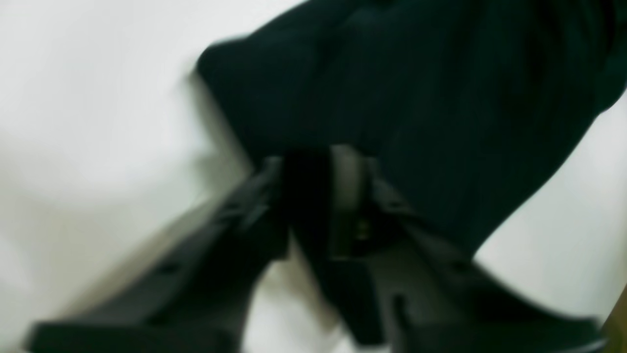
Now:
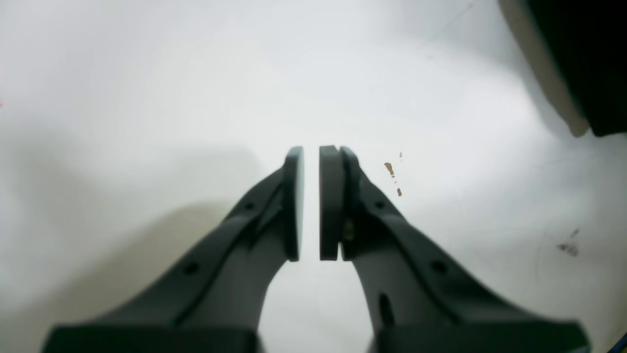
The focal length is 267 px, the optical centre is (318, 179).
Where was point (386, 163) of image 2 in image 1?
out of view
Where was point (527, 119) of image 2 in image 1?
[301, 313]
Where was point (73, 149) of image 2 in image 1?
out of view
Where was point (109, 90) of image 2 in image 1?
out of view
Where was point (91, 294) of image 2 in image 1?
out of view
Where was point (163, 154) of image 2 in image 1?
out of view
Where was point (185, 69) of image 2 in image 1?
out of view
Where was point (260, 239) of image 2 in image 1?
on the gripper
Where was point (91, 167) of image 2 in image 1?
out of view
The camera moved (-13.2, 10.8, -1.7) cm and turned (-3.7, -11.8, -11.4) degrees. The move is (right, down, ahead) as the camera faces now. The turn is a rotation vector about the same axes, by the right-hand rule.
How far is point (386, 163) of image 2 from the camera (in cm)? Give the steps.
In image 1: out of view, so can't triangulate
Depth ≈ 17.7 cm
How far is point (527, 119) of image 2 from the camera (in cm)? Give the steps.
In image 1: (301, 313)
Lens distortion: small
Without the rotation = (301, 313) rotated by (3.7, 11.8, 11.4) degrees = (332, 292)
Shift in x = 332 - 527 = -195 px
Pixels from centre = 332 - 318 = 14 px
Depth = (focal length · move right - pixels from centre · move ahead) / shift = (267 · (-13.2) - 14 · (-1.7)) / (-195) = (-3524.4 - (-23.8)) / (-195) = -3500.6 / (-195) = 18.0 cm
